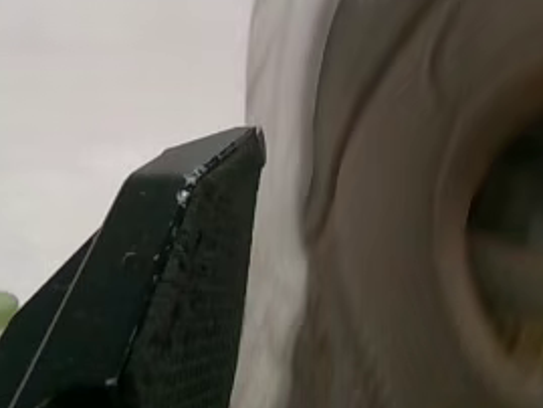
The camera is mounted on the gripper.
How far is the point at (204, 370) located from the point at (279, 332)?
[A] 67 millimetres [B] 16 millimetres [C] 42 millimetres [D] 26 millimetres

[A]

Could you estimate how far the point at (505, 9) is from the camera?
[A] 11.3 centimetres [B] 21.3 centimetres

[A]

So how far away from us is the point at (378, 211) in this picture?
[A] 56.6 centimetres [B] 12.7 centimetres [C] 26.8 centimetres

[B]

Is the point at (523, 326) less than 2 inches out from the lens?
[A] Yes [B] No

[B]

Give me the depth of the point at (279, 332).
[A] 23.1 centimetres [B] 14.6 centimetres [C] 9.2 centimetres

[B]

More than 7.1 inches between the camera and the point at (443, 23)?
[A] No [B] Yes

[A]

